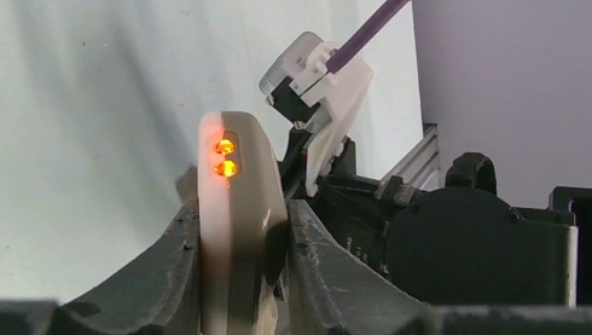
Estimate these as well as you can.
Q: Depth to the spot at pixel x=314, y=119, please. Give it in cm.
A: 26.3 centimeters
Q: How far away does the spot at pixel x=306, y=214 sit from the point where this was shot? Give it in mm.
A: 131 millimeters
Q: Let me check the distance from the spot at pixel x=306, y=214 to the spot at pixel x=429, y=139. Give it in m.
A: 0.754 meters
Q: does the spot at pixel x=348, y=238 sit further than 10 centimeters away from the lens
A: Yep
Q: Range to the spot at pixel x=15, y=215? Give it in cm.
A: 25.5 centimeters
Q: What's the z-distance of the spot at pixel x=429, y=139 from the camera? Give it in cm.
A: 85.3 centimeters
